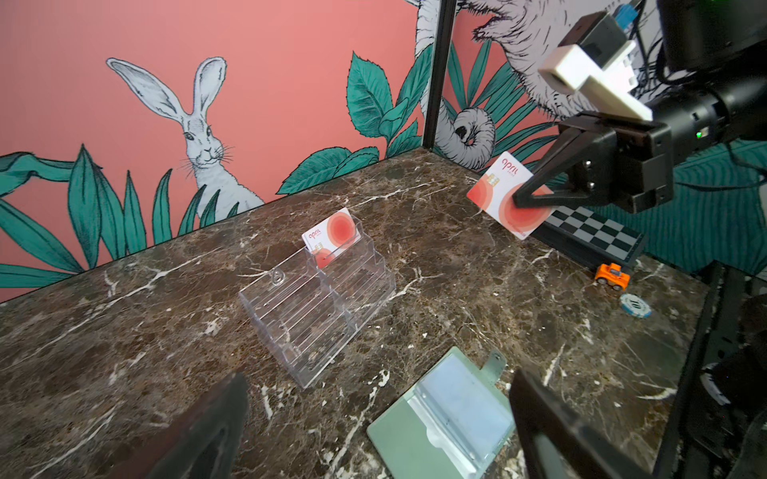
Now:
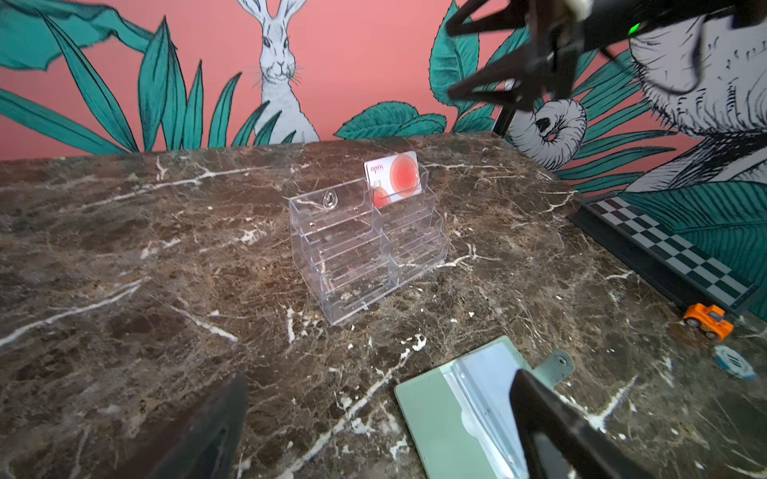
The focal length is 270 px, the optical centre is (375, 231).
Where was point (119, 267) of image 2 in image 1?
[89, 402]
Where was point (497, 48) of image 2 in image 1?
[405, 79]
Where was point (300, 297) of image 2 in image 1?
[271, 371]
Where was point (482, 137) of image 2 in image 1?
[413, 157]
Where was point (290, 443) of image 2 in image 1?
out of view
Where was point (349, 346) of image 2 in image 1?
[323, 403]
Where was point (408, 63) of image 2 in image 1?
[329, 114]
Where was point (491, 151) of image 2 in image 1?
[423, 168]
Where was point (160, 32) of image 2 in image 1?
[81, 158]
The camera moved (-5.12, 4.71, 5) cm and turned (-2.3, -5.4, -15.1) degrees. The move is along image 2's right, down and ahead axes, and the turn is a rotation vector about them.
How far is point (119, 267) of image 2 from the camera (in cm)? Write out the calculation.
In image 1: (89, 402)
Lens distortion: small, but non-square pixels can throw off triangulation
Estimated depth ≈ 31.2 cm
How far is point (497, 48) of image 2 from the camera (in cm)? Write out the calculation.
In image 1: (405, 79)
Lens distortion: small, but non-square pixels can throw off triangulation
Estimated depth ≈ 69.9 cm
